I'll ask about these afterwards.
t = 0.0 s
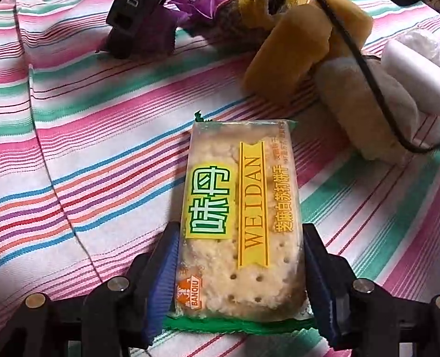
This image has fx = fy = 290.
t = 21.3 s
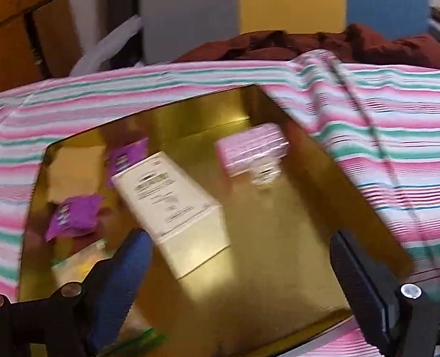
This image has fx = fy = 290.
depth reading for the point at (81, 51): 51.8 inches
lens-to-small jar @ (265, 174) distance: 11.2 inches
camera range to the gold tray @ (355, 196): 8.3 inches
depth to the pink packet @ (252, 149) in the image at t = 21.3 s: 11.1 inches
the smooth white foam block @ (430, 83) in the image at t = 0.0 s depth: 6.7 inches
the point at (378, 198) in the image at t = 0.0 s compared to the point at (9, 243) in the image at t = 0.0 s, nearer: the point at (9, 243) in the image at t = 0.0 s
